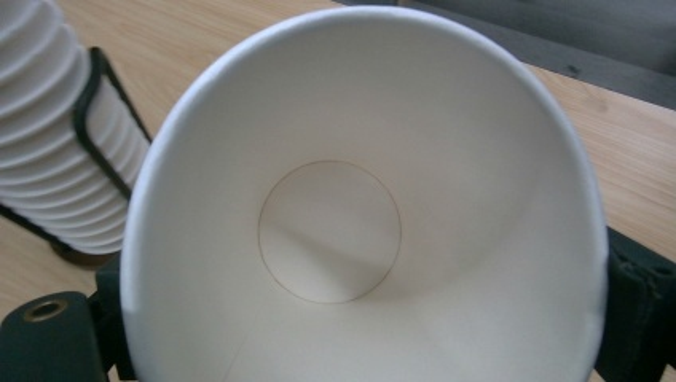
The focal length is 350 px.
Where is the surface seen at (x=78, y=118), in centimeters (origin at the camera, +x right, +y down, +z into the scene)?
(-12.6, -3.5, 16.8)

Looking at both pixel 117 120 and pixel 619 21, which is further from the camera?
pixel 619 21

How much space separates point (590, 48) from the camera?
1.369 meters

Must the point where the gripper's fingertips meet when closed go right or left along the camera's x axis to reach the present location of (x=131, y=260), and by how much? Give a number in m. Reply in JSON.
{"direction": "left", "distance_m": 0.043}

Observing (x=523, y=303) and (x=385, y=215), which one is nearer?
(x=523, y=303)

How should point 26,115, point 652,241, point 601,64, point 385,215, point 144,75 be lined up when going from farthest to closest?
1. point 601,64
2. point 144,75
3. point 652,241
4. point 26,115
5. point 385,215

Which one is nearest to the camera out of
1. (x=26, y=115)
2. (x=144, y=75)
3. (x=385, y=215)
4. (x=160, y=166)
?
(x=160, y=166)

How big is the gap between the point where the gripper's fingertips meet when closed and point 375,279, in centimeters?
2.4

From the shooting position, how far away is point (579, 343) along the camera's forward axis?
67 mm

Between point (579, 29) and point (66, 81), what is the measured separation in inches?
71.75

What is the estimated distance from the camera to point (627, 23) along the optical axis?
1453 millimetres

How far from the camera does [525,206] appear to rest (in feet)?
0.254

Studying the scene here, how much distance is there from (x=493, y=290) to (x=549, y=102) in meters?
0.045

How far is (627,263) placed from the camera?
0.063m

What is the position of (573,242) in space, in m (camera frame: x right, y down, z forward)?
(0.048, 0.011, 0.070)

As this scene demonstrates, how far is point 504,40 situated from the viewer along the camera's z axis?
1.399 meters

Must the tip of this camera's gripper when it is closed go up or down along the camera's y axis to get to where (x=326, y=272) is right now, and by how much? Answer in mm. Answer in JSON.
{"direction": "down", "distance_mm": 21}

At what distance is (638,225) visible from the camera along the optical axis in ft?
0.881

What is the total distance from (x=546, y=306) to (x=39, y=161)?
21.9 centimetres

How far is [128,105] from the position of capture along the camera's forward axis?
0.708ft

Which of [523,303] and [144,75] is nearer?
[523,303]

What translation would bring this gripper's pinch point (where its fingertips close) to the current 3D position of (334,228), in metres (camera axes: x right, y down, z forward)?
(-0.010, 0.007, 0.007)

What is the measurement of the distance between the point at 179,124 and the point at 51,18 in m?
0.155

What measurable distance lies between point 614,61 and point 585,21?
26.6 cm

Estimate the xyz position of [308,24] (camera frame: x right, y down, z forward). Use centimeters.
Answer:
(-0.5, -3.1, 6.5)

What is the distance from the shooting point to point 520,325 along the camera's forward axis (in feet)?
0.253
